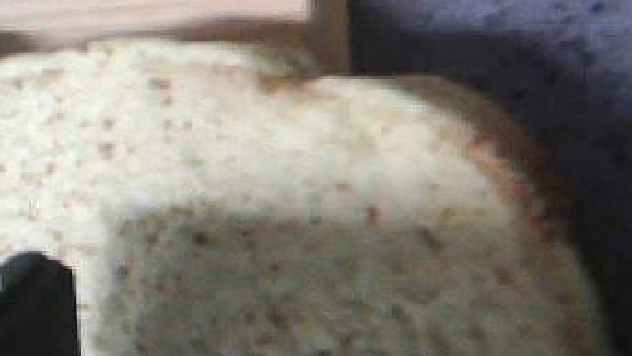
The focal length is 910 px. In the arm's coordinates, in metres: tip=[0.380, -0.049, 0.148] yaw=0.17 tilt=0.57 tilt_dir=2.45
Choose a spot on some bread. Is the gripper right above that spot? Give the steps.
Bread: pixel (341, 323)
Spot straight below the gripper: (391, 299)
Gap right in the image ~ -0.008 m
Gap up in the image ~ -0.004 m
Image right, in the arm's axes = (cos(yaw), sin(yaw)) = (cos(0.17), sin(0.17)) = (0.986, 0.169)
Image up, in the arm's axes = (-sin(yaw), cos(yaw)) = (-0.169, 0.986)
Move = gap right * image right + gap up * image up = -0.008 * (0.986, 0.169) + (-0.004) * (-0.169, 0.986) = (-0.007, -0.005) m
Target = tip + move = (0.380, -0.049) + (-0.007, -0.005) = (0.373, -0.054) m
Length of the move = sqrt((-0.007)**2 + (-0.005)**2) = 0.009 m
Lined up (within 0.02 m)? 0.009 < 0.02, so yes
